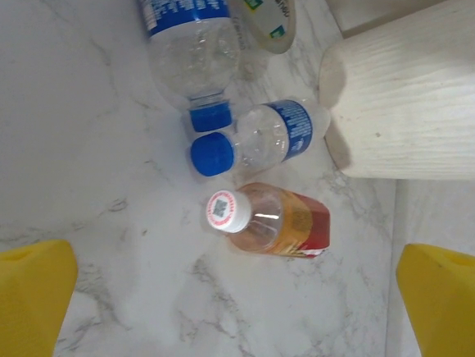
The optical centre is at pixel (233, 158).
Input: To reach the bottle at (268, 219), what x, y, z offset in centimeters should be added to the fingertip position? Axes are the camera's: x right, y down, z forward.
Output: [2.6, 1.6, 14.8]
